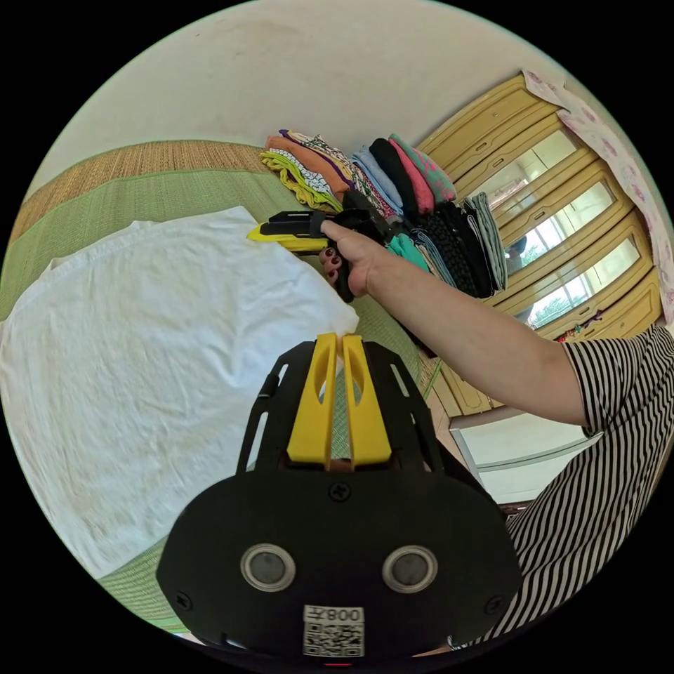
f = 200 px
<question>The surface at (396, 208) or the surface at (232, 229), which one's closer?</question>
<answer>Between the surface at (232, 229) and the surface at (396, 208), the one more in the foreground is the surface at (232, 229).</answer>
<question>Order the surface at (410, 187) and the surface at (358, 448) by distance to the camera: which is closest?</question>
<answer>Measured from the camera, the closer of the surface at (410, 187) and the surface at (358, 448) is the surface at (358, 448).</answer>
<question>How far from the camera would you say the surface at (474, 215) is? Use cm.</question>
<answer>In camera coordinates, the surface at (474, 215) has a depth of 58.5 cm.</answer>
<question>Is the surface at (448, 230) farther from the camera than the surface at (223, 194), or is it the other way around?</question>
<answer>Between the surface at (448, 230) and the surface at (223, 194), the one lying at greater depth is the surface at (448, 230).</answer>
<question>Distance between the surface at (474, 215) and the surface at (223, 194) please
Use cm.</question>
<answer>The straight-line distance between the surface at (474, 215) and the surface at (223, 194) is 86.7 cm.</answer>
